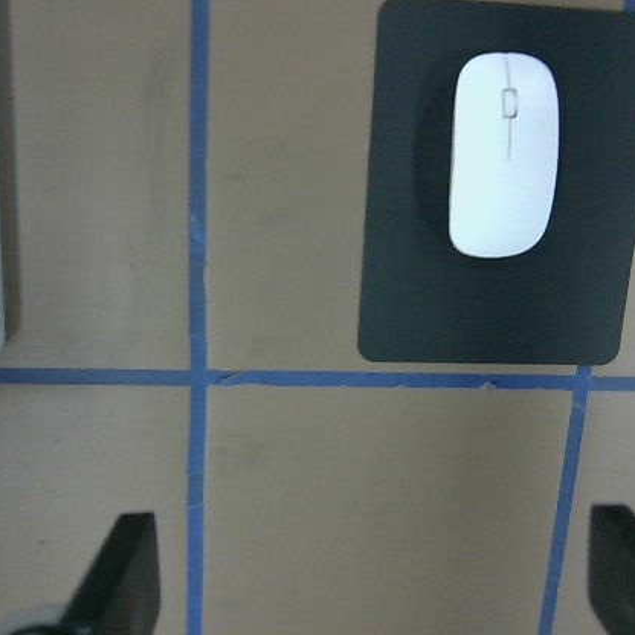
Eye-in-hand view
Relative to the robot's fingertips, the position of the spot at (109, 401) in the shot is higher.
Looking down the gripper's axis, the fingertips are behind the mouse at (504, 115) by 22.6 centimeters.
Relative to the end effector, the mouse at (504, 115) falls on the right.
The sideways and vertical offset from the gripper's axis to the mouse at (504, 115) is 8.5 centimeters right and 11.7 centimeters up.
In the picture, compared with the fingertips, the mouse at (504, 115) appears higher.
